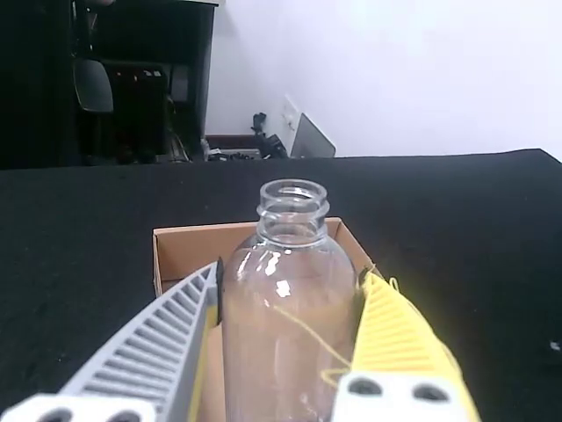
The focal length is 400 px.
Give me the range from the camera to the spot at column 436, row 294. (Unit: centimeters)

~37.2 centimeters

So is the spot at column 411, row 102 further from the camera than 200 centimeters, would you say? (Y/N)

N

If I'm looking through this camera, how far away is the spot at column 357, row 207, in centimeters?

~47.0 centimeters

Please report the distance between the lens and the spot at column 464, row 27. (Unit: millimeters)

~718 millimeters

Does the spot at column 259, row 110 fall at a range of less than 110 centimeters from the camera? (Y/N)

N

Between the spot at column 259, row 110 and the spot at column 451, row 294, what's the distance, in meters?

~1.255 meters

